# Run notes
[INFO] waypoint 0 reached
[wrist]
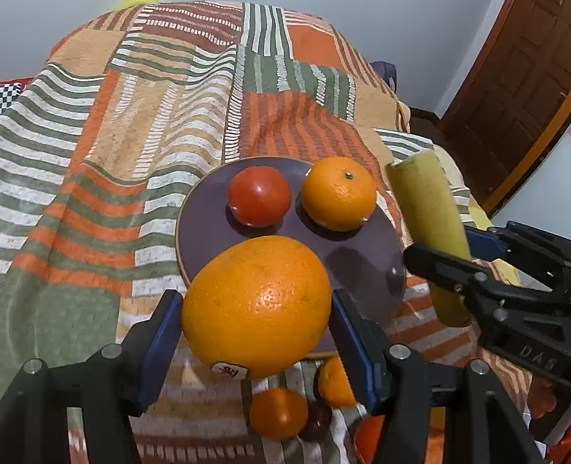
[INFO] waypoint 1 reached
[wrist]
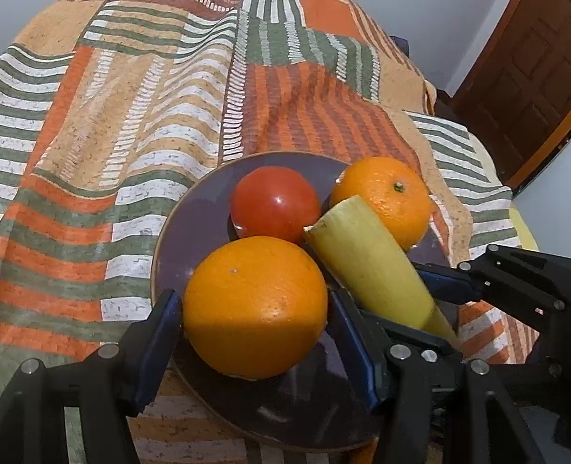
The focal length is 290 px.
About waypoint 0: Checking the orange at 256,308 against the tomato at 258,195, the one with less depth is the orange.
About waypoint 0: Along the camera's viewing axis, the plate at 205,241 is 20.6 cm out.
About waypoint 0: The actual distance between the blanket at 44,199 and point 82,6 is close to 115.3 cm.
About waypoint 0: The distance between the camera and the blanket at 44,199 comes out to 19.2 cm.
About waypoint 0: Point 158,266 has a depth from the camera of 18.9 cm.
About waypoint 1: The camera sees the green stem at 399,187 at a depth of 15.7 cm.
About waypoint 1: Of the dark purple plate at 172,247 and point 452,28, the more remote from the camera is point 452,28.
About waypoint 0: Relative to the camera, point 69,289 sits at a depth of 15.6 cm.
